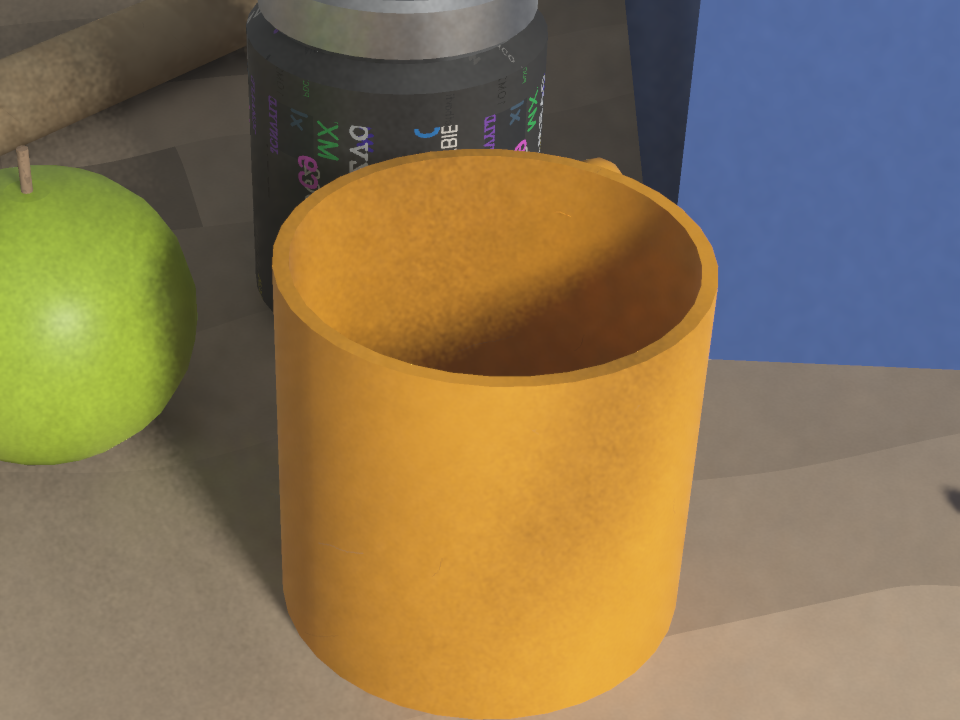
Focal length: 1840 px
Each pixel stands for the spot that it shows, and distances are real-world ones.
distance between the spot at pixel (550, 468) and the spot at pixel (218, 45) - 0.29 metres
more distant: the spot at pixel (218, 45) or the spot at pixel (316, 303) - The spot at pixel (218, 45)
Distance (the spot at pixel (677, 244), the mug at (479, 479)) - 0.07 metres
